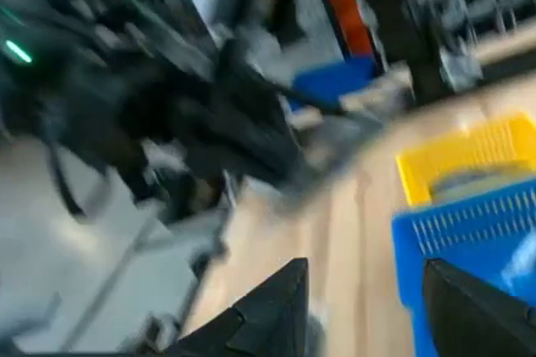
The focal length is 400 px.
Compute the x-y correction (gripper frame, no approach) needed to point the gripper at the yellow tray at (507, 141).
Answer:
right 203 mm, down 36 mm
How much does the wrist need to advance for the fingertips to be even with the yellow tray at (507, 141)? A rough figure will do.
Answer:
roughly 363 mm
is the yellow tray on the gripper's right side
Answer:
yes
